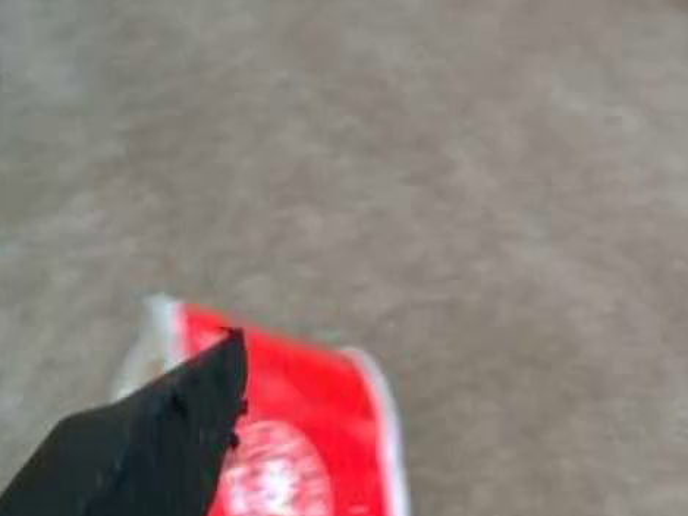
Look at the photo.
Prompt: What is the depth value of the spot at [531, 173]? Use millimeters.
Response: 448 millimeters.

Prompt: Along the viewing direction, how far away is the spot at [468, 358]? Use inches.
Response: 13.4 inches.

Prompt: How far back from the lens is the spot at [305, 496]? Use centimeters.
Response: 23.5 centimeters.

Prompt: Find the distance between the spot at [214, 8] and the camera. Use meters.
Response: 0.489 meters.

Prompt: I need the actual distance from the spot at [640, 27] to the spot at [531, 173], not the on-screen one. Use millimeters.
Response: 261 millimeters.

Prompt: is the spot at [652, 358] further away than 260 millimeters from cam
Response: Yes.

